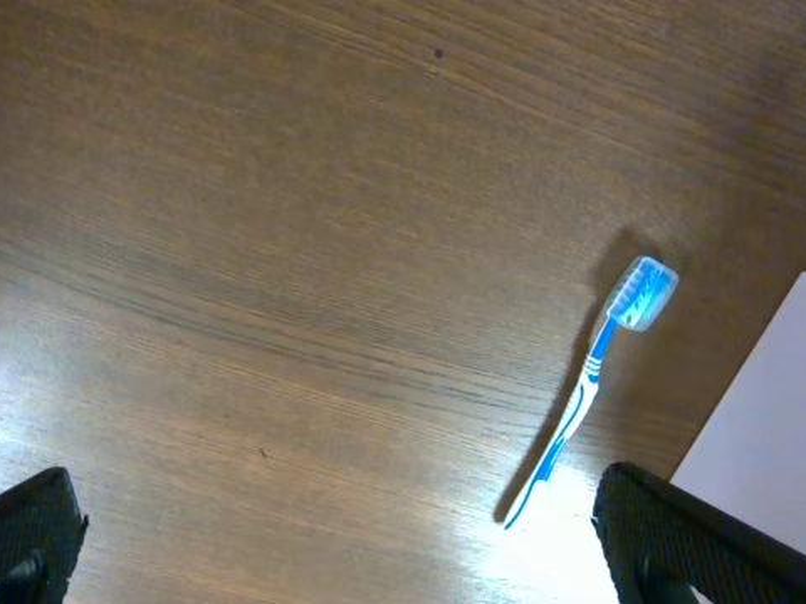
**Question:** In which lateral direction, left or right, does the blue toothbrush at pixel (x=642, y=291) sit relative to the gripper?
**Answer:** right

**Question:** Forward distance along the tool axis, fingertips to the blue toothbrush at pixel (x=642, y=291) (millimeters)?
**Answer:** 181 millimeters

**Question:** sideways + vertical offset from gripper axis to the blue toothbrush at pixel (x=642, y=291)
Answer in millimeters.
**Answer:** 153 millimeters to the right; 44 millimeters down

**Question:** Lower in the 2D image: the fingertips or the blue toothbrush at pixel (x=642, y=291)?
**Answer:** the fingertips

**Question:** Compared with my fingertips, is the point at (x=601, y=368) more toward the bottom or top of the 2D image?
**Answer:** top

